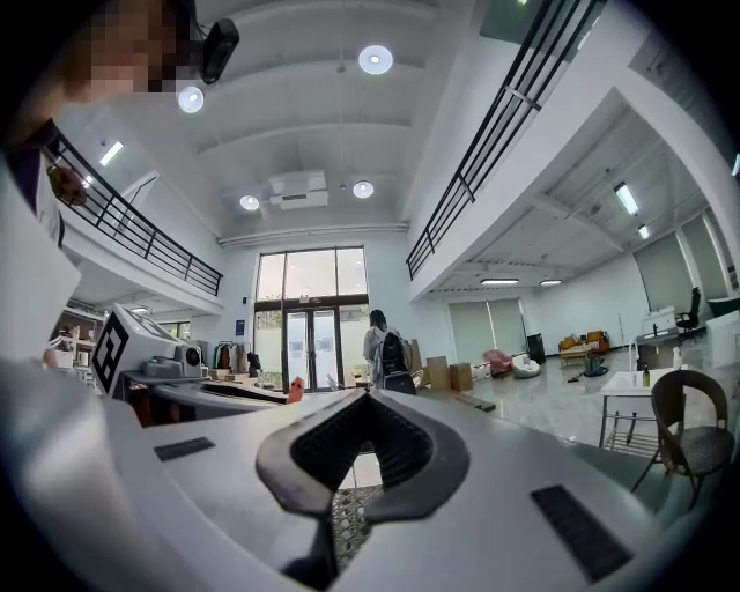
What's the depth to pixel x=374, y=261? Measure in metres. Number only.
5.07

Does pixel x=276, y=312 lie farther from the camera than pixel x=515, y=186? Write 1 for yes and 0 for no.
1

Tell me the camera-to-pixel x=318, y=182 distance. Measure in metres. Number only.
3.76

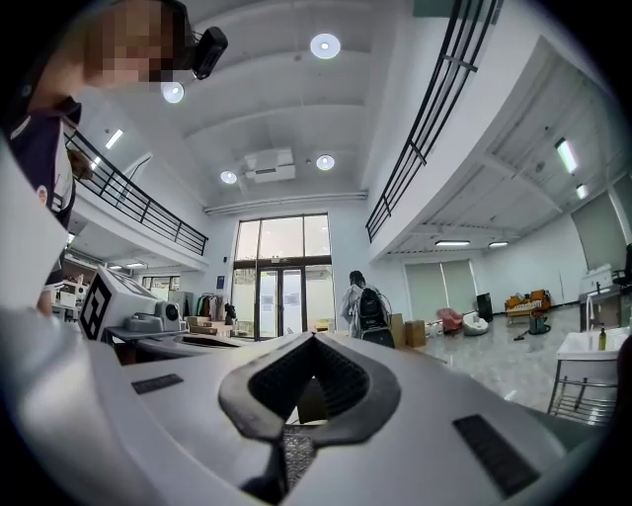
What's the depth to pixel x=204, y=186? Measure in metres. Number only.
4.60

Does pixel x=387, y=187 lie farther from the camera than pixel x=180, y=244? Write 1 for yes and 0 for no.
0

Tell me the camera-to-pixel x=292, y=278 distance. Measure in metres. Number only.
4.69

